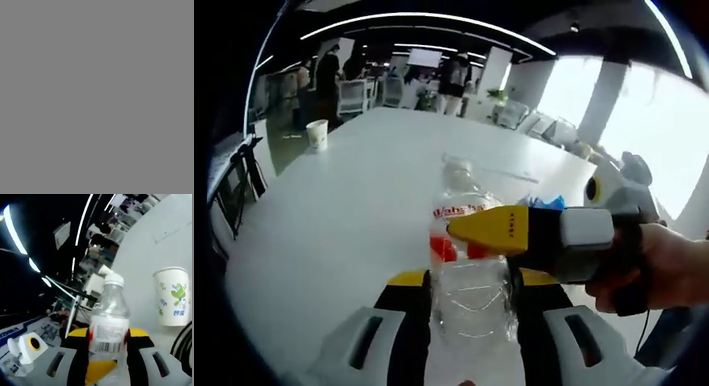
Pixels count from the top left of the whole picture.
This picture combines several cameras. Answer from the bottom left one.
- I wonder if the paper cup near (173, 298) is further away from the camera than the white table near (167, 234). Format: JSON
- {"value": false}
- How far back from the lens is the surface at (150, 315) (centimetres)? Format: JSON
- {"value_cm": 15.9}
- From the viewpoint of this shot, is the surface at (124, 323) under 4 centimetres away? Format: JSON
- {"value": false}
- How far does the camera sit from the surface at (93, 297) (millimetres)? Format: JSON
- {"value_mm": 690}
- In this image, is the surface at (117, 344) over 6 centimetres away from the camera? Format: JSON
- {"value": true}
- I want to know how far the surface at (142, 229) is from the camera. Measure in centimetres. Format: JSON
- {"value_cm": 38.4}
